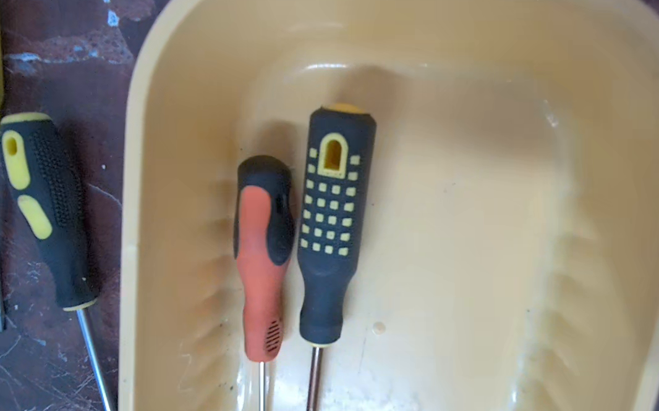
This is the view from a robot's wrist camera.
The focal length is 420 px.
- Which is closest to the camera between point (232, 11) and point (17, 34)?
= point (232, 11)
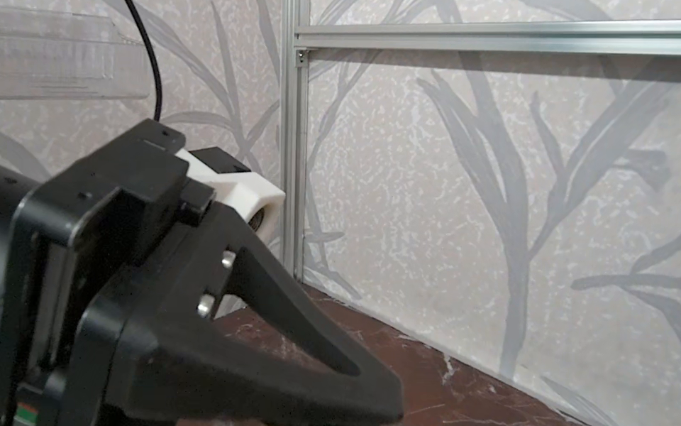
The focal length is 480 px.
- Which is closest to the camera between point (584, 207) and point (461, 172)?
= point (584, 207)
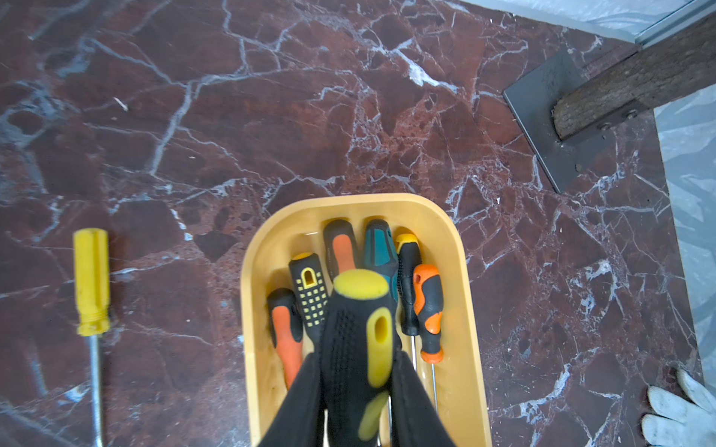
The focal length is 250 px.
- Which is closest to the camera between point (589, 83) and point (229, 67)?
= point (229, 67)
